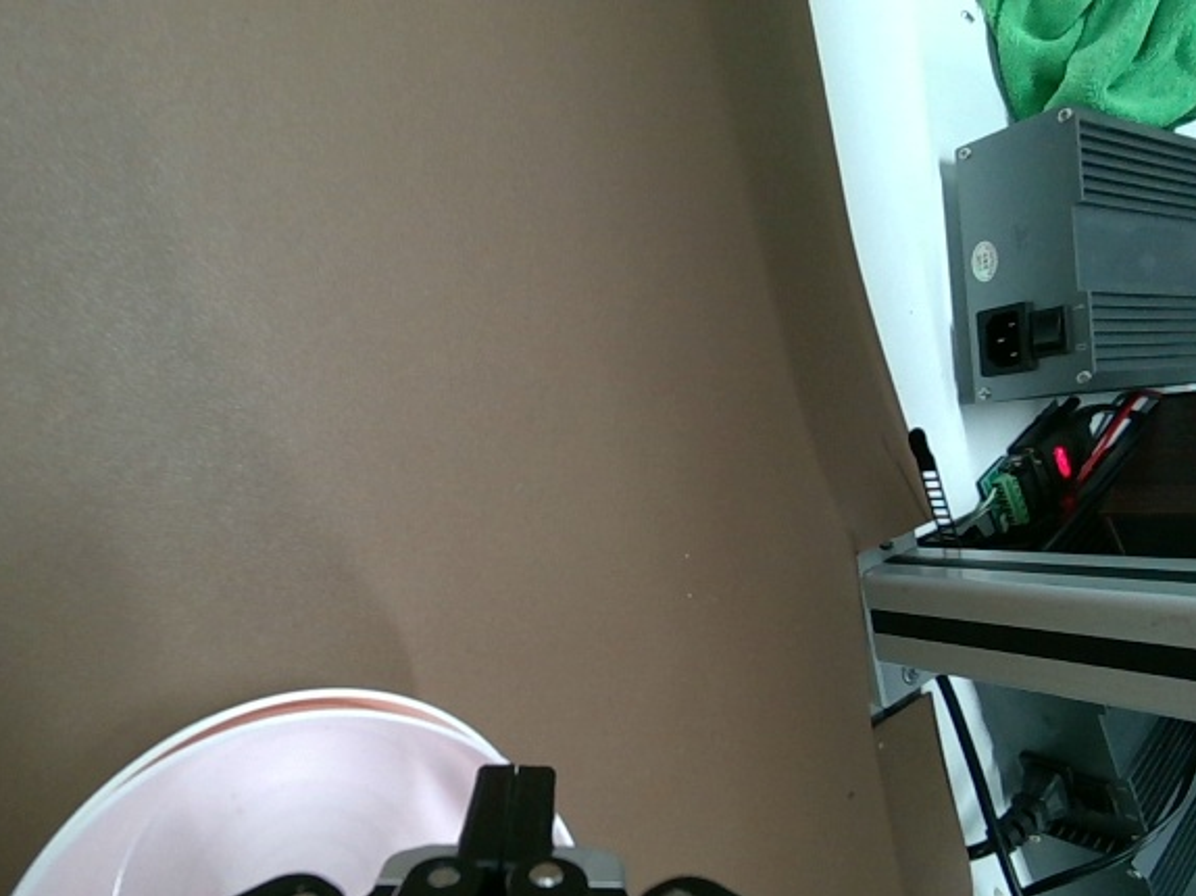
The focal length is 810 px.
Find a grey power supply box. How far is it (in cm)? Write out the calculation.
Position in the image: (1101, 251)
Edges: (1079, 110), (1096, 393)
Size in the image = √((1096 − 1079)² + (393 − 110)²) = 284 px
Actual size ≈ 11.6 cm
Distance from the camera = focal length × actual size / size in the image = 810 × 11.6 / 284 = 33.1 cm
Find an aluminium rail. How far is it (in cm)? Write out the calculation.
Position in the image: (1049, 613)
Edges: (1041, 693), (1049, 557)
Size in the image = √((1049 − 1041)² + (693 − 557)²) = 136 px
Actual size ≈ 4.7 cm
Distance from the camera = focal length × actual size / size in the image = 810 × 4.7 / 136 = 28.0 cm
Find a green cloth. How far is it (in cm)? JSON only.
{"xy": [1122, 51], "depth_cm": 37.3}
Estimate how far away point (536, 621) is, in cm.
25.8
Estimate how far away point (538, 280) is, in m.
0.26
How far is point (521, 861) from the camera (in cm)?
12.3
